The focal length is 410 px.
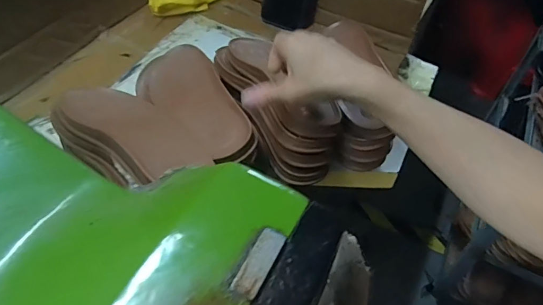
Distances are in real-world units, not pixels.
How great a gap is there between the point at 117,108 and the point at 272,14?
1.200ft

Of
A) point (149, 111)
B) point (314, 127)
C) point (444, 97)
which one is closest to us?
point (314, 127)

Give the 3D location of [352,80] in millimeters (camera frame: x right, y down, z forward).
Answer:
(71, -64, 358)

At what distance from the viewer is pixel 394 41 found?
714 mm

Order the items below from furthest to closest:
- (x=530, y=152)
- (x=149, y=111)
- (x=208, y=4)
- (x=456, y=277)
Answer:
(x=456, y=277), (x=208, y=4), (x=149, y=111), (x=530, y=152)

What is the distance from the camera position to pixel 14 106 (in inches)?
23.11

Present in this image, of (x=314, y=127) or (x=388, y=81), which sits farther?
(x=314, y=127)

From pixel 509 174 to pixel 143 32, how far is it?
618mm

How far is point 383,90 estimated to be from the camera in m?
0.35

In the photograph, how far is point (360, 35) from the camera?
0.59 meters

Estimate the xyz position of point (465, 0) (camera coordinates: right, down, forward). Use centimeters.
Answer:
(86.3, -67.6, 176.6)

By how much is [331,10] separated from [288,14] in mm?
79

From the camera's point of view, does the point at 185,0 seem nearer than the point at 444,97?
Yes

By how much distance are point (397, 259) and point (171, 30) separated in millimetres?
1100

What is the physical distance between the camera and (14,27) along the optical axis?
592mm

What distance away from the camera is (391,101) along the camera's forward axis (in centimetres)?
34.9

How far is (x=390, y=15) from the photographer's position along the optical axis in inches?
27.03

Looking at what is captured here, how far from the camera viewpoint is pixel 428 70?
69.9 centimetres

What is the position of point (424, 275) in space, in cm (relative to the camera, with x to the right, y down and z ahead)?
(50.1, 39.9, 135.1)

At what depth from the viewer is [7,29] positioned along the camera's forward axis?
1.910ft

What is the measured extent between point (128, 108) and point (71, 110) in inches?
2.60

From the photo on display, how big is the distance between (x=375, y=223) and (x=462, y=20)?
1.07 meters

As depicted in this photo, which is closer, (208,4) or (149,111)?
(149,111)
